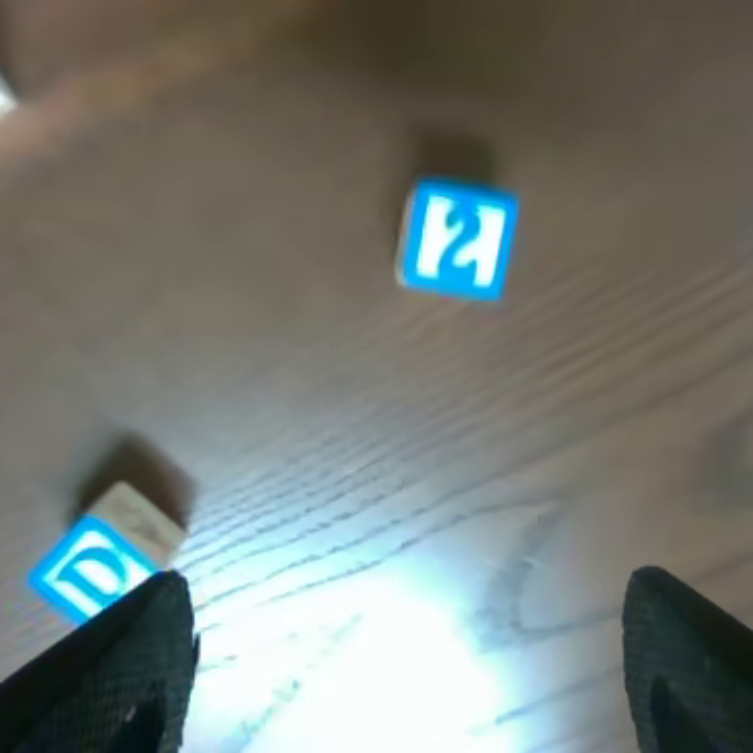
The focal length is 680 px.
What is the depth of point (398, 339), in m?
0.225
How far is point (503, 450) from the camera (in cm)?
23.4
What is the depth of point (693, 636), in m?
0.070
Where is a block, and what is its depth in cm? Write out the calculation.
Location: (459, 233)
Edges: (447, 296), (466, 184)
Span in pixels = √((466 − 447)² + (296 − 184)²) = 114 px
Real span ≈ 3.1 cm
Distance from the camera = focal length × real span ÷ span in pixels = 680 × 3.1 ÷ 114 = 18.5 cm
